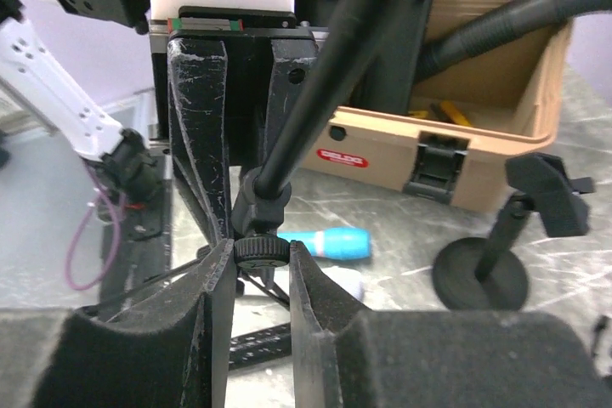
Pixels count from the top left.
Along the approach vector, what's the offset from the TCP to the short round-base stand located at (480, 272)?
136 mm.
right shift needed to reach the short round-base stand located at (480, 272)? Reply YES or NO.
YES.
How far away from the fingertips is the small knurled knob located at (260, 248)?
14 mm.
